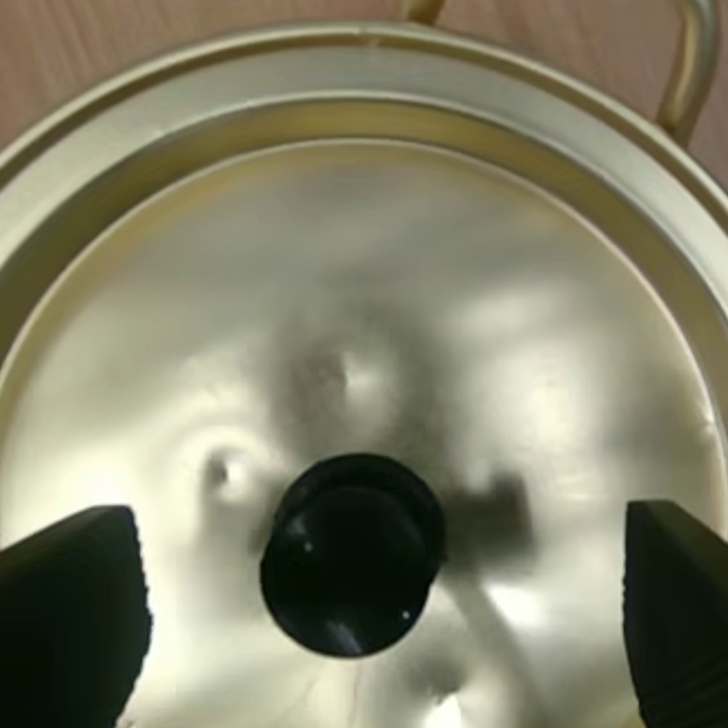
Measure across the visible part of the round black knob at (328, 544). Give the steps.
Actual span ~ 2.5 cm
Edge pixels: (271, 520), (430, 589)
Span in the image = sqrt((430 - 271)**2 + (589 - 520)**2) = 173 px
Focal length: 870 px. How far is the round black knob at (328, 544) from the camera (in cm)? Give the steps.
Depth = focal length * actual span / span in the image = 870 * 2.5 / 173 = 12.6 cm
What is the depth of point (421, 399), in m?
0.15
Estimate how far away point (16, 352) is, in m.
0.15
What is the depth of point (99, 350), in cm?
15.2
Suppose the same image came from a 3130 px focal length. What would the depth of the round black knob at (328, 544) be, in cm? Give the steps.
Depth = focal length * actual span / span in the image = 3130 * 2.5 / 173 = 45.2 cm
